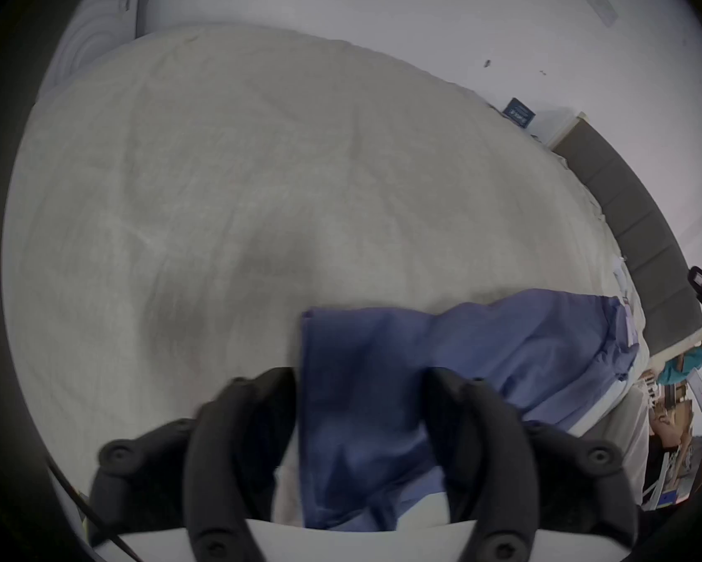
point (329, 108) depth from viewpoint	23.0cm
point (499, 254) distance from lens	21.8cm
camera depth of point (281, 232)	14.7cm
